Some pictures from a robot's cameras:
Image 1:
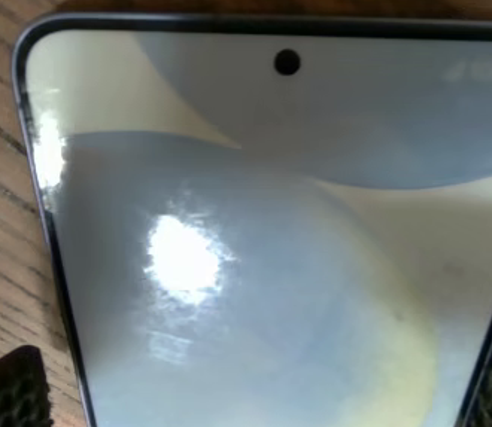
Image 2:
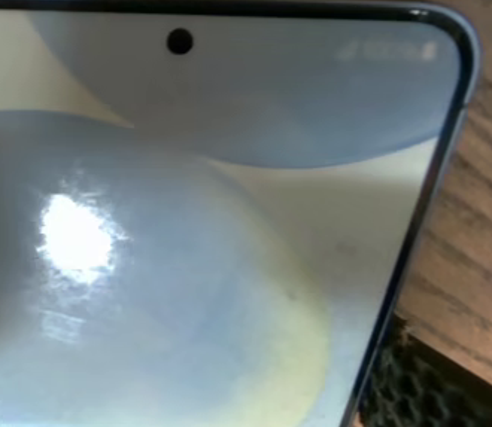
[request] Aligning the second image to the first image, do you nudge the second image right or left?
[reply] right
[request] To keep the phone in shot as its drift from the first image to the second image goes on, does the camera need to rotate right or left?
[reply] left
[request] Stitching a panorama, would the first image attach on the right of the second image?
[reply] no
